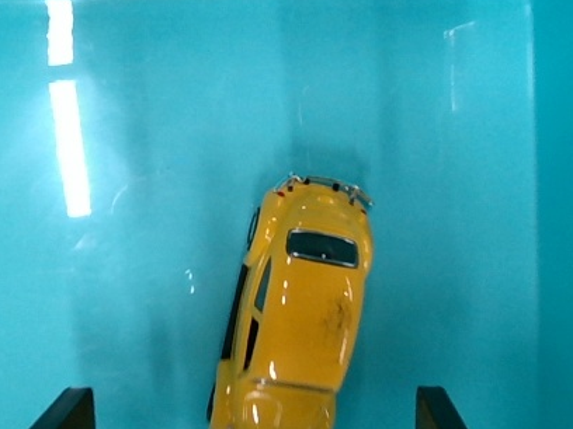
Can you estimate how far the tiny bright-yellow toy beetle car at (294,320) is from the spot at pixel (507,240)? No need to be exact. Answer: 4 inches
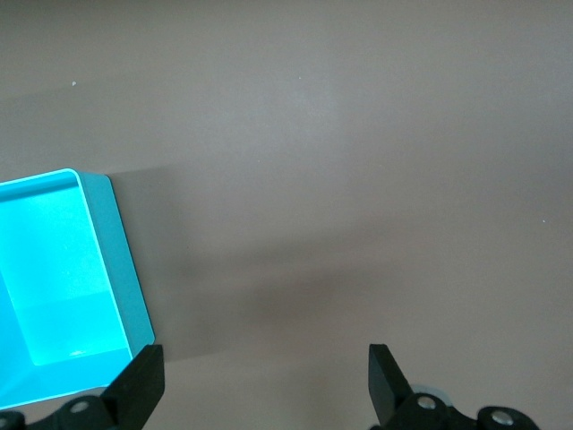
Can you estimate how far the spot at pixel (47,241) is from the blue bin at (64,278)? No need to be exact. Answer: 3 inches
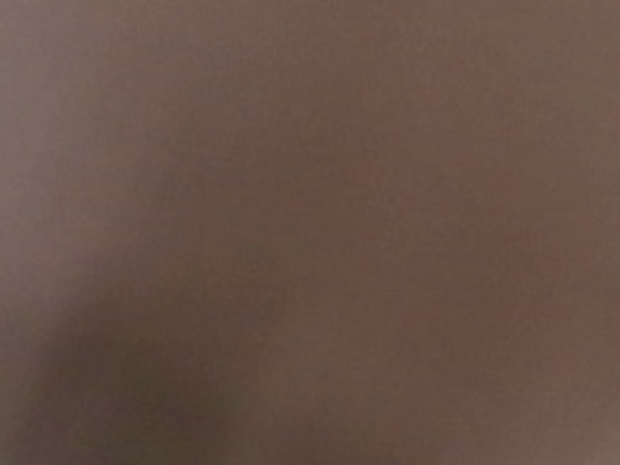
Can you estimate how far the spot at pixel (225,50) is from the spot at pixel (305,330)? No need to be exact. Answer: 6 inches
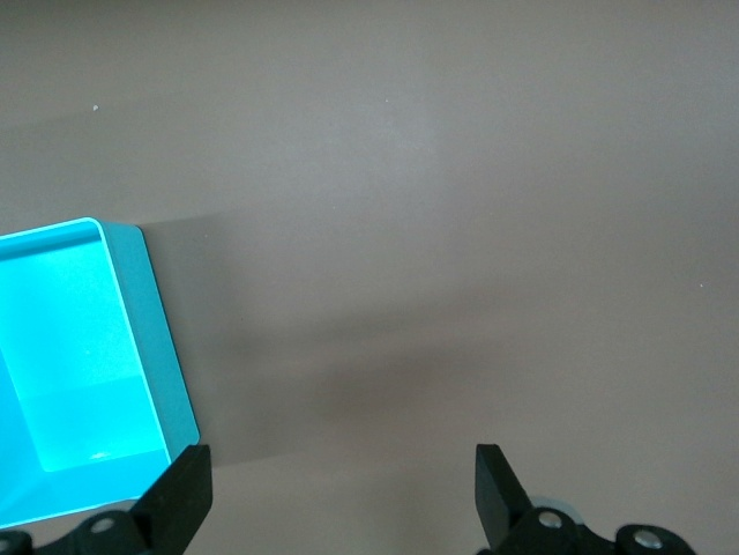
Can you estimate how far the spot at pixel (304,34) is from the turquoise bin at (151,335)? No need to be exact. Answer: 16 inches
